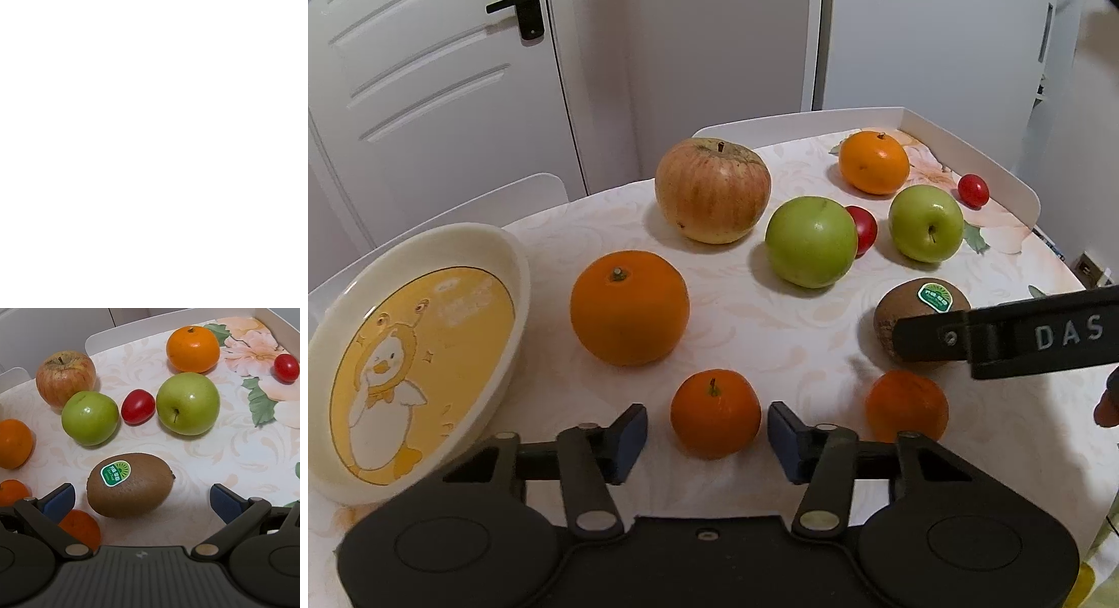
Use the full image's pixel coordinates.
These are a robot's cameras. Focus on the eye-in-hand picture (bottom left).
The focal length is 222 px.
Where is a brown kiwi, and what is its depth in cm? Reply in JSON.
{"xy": [130, 484], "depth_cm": 14.6}
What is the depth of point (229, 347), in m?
0.264
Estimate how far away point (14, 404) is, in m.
0.302
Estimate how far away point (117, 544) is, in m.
0.154
